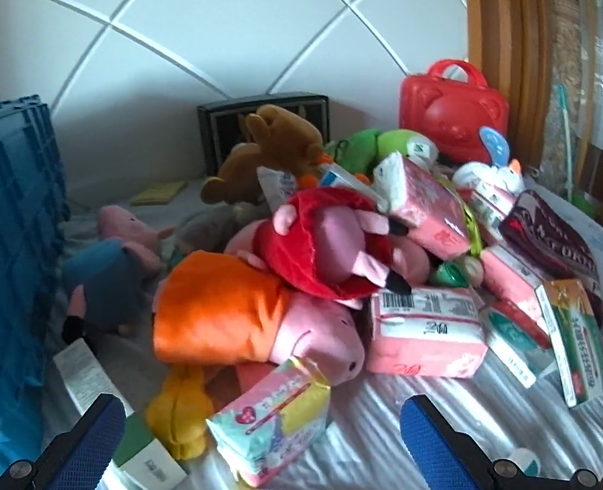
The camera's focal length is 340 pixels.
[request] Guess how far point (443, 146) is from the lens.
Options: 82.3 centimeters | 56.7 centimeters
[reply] 82.3 centimeters
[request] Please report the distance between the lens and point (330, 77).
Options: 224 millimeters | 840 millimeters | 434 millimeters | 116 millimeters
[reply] 840 millimeters
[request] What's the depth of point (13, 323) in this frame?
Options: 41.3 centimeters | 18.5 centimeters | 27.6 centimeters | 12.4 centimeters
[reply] 18.5 centimeters
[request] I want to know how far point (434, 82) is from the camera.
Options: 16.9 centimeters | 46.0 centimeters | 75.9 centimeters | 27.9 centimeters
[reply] 75.9 centimeters
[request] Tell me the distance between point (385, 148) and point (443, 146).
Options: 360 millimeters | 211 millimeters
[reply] 360 millimeters
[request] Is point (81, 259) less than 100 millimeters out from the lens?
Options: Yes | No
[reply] No
